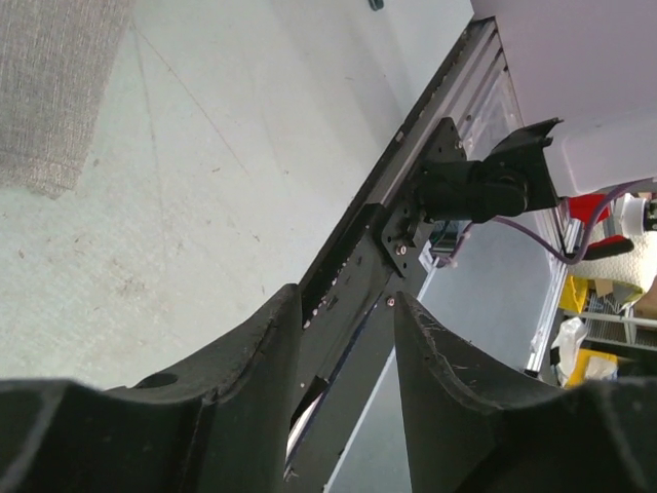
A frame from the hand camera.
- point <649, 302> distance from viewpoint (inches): 137.4
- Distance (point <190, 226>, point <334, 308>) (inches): 6.1
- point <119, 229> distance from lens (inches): 10.2
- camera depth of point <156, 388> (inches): 2.7
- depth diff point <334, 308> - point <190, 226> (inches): 4.0
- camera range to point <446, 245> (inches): 20.8
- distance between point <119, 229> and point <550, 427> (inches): 10.3
